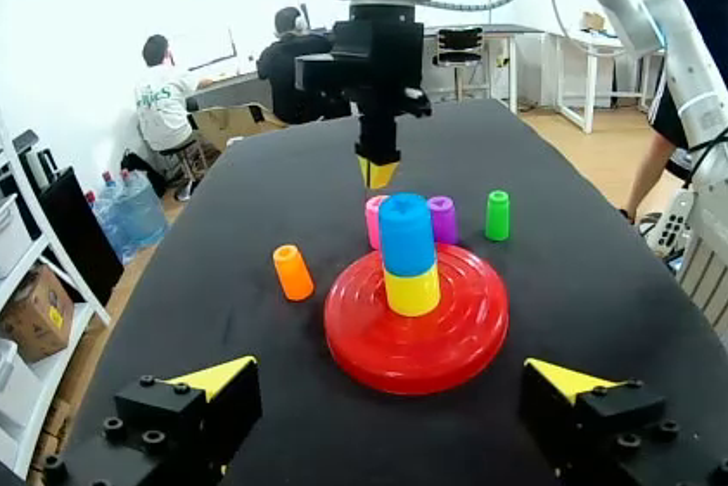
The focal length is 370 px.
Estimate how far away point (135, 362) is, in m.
0.311
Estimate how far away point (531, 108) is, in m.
3.025
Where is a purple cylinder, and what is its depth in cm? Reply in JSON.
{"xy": [443, 213], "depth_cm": 38.6}
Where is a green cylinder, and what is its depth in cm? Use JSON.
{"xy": [497, 201], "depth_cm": 38.6}
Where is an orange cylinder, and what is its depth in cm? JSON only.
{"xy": [296, 282], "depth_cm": 36.6}
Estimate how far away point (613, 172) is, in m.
1.937
